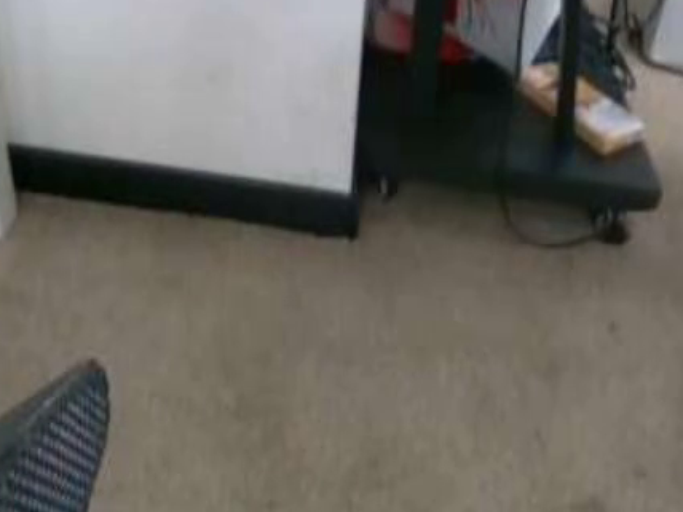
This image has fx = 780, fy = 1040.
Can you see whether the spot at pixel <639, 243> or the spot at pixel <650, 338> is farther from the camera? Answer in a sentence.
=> The spot at pixel <639, 243> is further away.
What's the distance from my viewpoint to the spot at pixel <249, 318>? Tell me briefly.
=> Roughly 88.4cm from the viewpoint.
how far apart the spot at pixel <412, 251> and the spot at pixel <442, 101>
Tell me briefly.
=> Roughly 20.6cm.
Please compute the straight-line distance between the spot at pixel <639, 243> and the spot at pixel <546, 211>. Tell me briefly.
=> Looks like 13.1cm.
